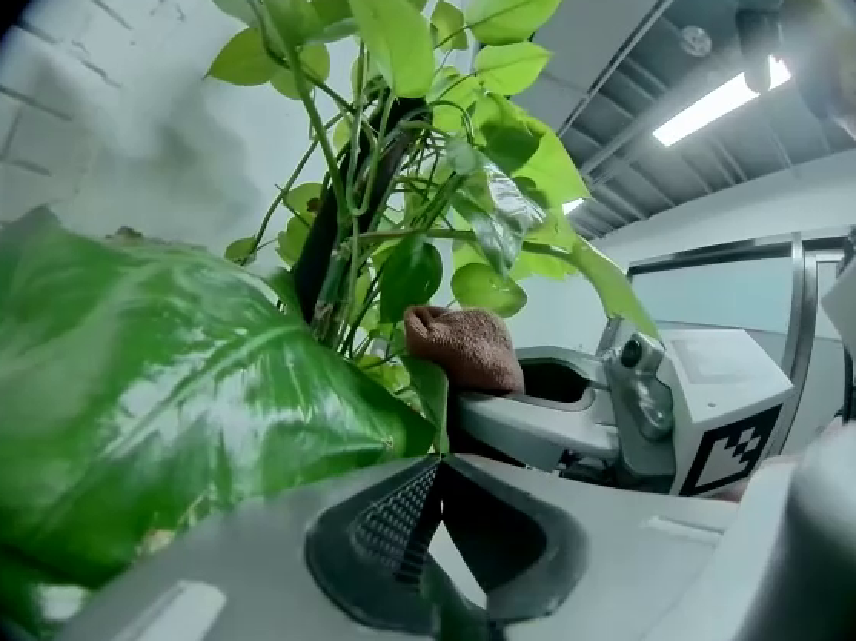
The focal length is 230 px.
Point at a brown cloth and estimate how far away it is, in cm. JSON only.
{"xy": [469, 343], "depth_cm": 11.3}
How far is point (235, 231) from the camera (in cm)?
37.0
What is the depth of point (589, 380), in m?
0.14
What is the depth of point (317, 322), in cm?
24.7
